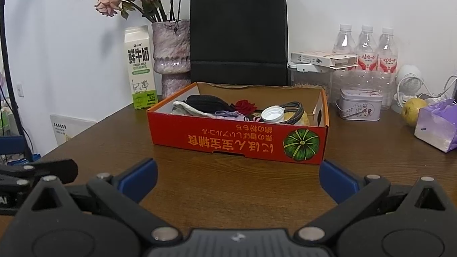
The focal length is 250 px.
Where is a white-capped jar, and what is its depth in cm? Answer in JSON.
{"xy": [272, 114], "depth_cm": 44.5}
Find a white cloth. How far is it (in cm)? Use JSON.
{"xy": [190, 109], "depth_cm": 45.5}
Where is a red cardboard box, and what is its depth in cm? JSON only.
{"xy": [235, 140], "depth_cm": 41.5}
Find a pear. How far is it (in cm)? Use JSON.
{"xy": [413, 106], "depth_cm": 47.5}
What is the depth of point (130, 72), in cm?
64.4
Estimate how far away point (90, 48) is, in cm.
87.8
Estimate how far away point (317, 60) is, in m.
0.552
